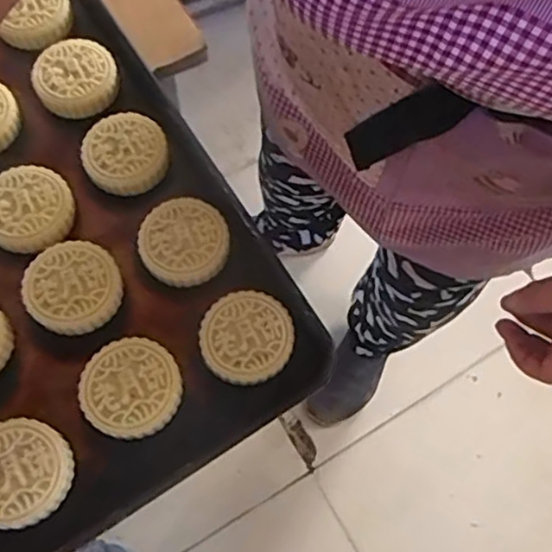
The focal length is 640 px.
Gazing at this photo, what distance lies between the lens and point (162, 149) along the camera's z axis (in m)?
0.553

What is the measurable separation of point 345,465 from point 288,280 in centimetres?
72.4

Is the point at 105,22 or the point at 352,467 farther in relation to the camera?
the point at 352,467

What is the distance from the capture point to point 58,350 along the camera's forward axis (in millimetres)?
518

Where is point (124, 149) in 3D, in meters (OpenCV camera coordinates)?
(-0.128, -0.108, 0.552)

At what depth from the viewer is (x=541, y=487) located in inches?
45.71

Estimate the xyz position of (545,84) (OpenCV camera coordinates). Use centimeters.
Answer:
(10.8, -7.7, 24.7)

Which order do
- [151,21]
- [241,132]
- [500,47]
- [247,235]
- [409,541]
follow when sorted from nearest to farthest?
1. [500,47]
2. [247,235]
3. [151,21]
4. [409,541]
5. [241,132]

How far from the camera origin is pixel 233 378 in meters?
0.489

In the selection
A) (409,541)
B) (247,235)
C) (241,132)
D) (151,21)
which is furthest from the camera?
(241,132)

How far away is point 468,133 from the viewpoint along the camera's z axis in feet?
1.316

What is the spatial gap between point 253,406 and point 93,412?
4.52 inches

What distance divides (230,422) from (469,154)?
258 mm

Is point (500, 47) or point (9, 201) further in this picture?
point (9, 201)

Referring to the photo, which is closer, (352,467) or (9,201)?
(9,201)

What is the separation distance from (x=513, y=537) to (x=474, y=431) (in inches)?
7.44

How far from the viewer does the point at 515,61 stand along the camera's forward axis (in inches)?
9.39

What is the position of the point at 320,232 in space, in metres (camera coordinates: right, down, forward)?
(0.079, -0.077, 1.126)

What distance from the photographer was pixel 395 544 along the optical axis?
1121mm

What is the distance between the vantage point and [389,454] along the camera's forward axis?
1168mm

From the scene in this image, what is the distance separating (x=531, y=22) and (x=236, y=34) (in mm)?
1312

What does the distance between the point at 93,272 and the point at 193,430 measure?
0.146m

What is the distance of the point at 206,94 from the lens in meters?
1.458
